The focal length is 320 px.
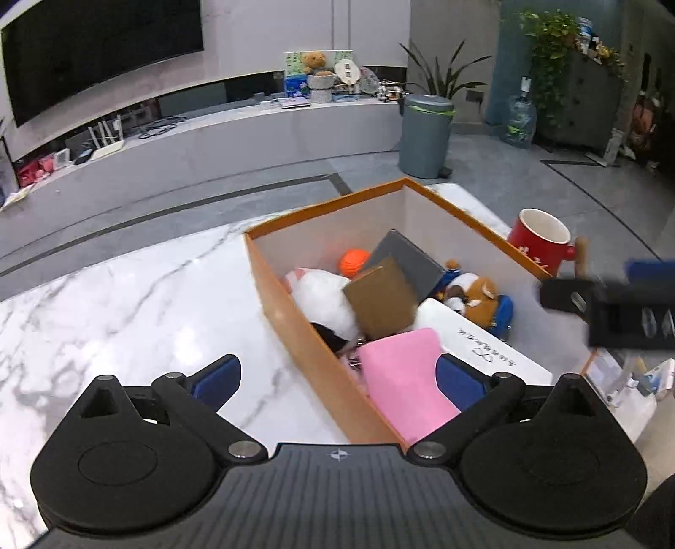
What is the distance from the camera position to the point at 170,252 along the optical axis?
16.61 inches

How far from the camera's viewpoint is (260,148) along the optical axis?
4.449 feet

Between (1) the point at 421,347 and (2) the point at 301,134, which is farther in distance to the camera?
(2) the point at 301,134

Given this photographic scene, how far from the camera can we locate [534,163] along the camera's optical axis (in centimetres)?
153.9

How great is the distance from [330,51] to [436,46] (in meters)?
0.60

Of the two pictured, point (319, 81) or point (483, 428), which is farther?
point (319, 81)

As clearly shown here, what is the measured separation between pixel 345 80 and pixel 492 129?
115.3cm

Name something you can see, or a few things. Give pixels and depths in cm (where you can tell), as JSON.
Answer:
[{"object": "box", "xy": [295, 321]}, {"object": "table", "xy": [127, 303], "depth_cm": 35.0}]

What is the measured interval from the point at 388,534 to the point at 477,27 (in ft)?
6.68

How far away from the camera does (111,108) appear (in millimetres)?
1101

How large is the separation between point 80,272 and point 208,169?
42.51 inches

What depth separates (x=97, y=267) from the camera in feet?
1.32

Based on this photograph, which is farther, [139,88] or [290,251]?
[139,88]

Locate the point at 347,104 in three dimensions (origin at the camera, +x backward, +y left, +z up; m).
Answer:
(-1.347, -0.052, 0.837)

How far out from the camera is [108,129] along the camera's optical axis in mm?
1134

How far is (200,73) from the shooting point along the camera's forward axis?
118.0 cm

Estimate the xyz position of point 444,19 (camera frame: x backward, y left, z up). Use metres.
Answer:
(-1.186, -0.585, 1.398)

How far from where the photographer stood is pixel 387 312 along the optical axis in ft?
0.94
